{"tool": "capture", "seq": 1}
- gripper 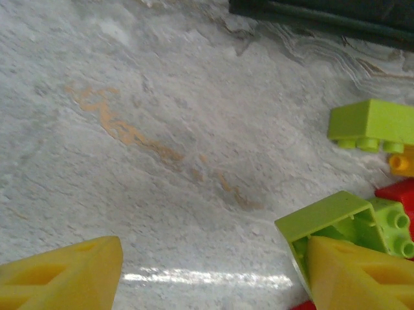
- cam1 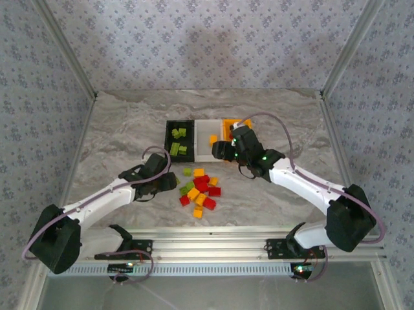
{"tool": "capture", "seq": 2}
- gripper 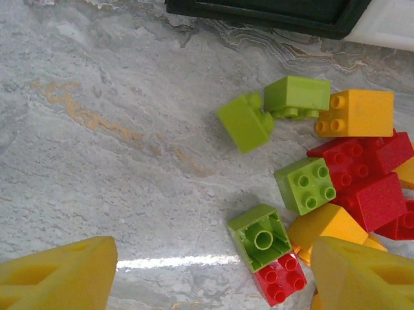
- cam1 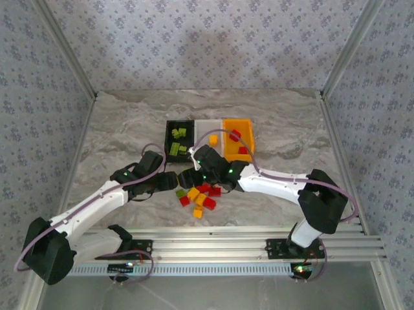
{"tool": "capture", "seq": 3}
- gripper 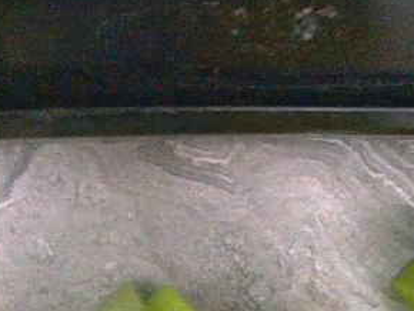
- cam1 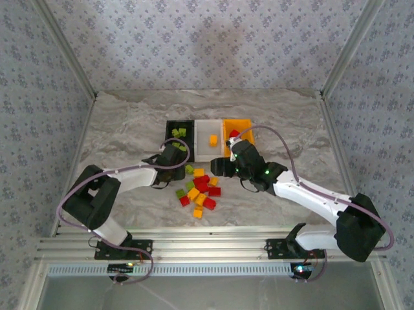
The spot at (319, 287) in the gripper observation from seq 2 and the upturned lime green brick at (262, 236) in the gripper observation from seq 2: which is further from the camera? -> upturned lime green brick at (262, 236) in the gripper observation from seq 2
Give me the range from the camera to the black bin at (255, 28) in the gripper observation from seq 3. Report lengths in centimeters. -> 6.2
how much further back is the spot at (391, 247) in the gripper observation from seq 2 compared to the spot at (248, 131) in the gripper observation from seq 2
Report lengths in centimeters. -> 7.1
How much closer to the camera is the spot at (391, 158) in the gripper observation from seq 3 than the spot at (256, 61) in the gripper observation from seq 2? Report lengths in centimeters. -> 7.7
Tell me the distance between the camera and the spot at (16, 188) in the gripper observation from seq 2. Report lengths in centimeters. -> 14.9
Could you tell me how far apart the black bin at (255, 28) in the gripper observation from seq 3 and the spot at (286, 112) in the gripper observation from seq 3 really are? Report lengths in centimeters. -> 1.2
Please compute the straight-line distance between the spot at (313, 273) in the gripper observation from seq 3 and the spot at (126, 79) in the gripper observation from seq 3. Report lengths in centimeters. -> 5.8
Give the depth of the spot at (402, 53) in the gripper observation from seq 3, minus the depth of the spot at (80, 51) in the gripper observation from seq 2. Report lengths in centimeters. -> -8.7
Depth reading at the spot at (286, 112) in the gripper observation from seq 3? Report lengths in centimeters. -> 6.9
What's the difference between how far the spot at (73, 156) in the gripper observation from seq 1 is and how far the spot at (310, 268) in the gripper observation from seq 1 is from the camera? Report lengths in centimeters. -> 4.2
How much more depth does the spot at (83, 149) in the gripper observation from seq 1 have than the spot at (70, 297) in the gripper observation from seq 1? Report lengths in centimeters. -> 7.0
